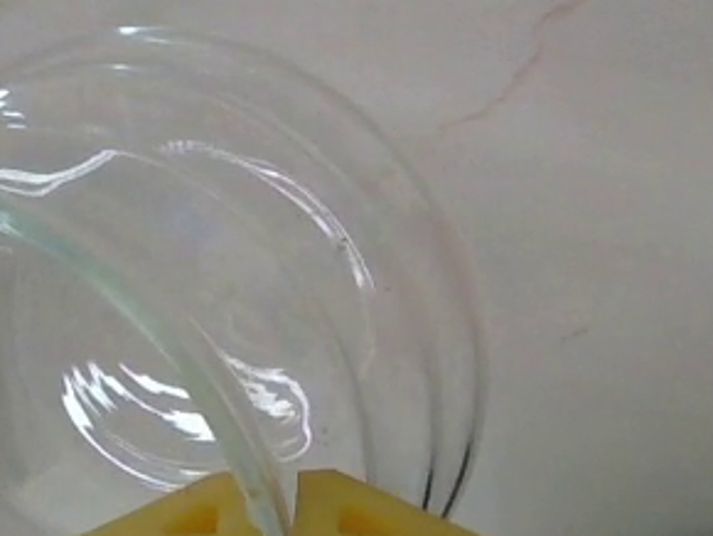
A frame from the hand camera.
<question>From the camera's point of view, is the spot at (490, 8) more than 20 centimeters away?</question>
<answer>Yes.</answer>
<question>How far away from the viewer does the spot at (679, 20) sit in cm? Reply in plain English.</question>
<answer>About 24.8 centimeters from the camera.</answer>
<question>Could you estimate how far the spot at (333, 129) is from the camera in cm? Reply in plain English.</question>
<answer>It's about 25.8 centimeters away.</answer>
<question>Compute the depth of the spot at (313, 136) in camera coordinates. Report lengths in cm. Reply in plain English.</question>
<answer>Roughly 25.8 centimeters from the viewpoint.</answer>
